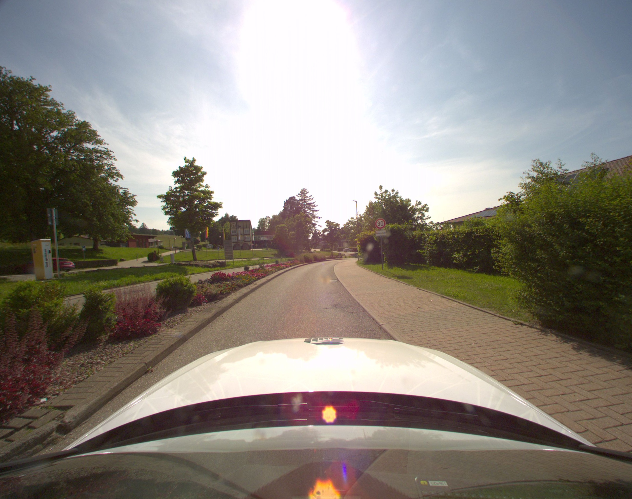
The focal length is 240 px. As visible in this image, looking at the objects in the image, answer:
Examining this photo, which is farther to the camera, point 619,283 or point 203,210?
point 203,210

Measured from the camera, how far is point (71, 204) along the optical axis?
2625cm

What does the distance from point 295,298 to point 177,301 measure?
326 centimetres

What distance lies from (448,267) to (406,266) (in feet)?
7.77

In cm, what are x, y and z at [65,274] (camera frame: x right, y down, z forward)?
(-1299, 134, 1206)

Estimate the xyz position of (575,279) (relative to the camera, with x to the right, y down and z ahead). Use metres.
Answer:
(3.47, 0.42, 3.23)

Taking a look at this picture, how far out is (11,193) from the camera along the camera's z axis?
2242cm

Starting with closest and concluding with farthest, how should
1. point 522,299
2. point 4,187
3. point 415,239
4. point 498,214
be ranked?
point 522,299, point 498,214, point 415,239, point 4,187

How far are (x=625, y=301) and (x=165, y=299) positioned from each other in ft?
25.3

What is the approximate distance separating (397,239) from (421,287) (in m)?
8.44

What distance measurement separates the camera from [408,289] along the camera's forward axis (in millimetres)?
7807

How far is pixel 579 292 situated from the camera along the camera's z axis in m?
3.07

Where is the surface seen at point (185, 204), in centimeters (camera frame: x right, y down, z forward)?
(-1225, -389, 2151)

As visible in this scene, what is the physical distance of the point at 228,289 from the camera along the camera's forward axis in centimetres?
808

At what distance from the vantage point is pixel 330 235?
5944cm

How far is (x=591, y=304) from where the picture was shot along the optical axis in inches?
118

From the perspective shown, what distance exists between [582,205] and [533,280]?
1219 millimetres

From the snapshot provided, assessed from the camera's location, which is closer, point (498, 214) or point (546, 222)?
point (546, 222)

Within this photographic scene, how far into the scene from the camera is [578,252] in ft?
10.1

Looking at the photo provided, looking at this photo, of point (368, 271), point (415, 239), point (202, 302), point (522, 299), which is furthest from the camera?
point (415, 239)

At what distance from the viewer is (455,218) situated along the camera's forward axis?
167ft

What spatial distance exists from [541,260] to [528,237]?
1.30ft

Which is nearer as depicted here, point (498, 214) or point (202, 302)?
point (498, 214)
